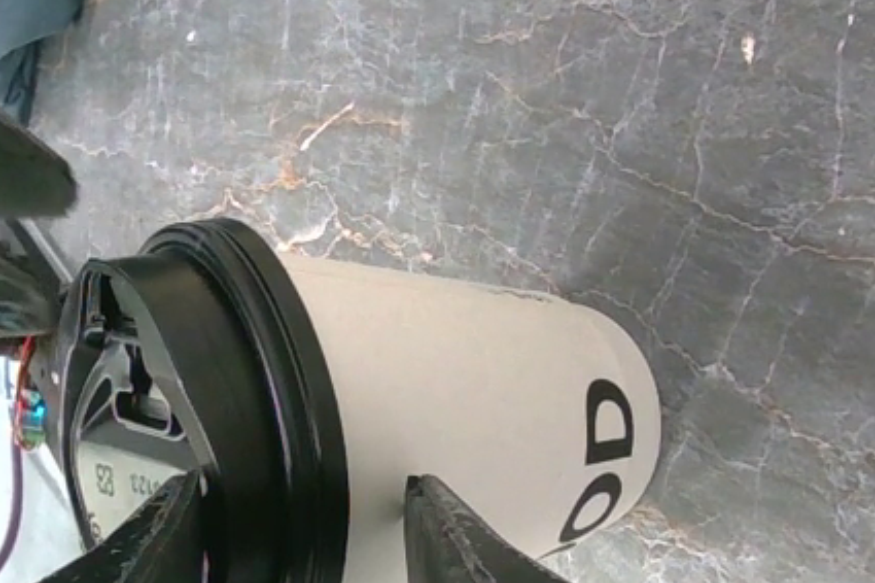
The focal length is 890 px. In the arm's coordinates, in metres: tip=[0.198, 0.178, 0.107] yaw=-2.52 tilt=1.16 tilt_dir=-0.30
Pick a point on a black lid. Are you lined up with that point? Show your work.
Black lid: at (188, 380)
Going straight down, the gripper lands at: (587, 458)
Gap right in the picture ≈ -0.004 m
Gap up in the picture ≈ 0.020 m
Picture right, in the arm's axes = (cos(yaw), sin(yaw)) = (cos(-2.52), sin(-2.52)) = (-0.813, -0.582)
Picture up, in the arm's axes = (-sin(yaw), cos(yaw)) = (0.582, -0.813)
Move = gap right · picture right + gap up · picture up = -0.004 · (-0.813, -0.582) + 0.020 · (0.582, -0.813) = (0.015, -0.014) m
Target = tip + move = (0.198, 0.178) + (0.015, -0.014) = (0.213, 0.164) m
Length of the move = √(0.015² + (-0.014)²) = 0.021 m
Lined up (within 0.02 m)? 0.021 ≥ 0.02, so no
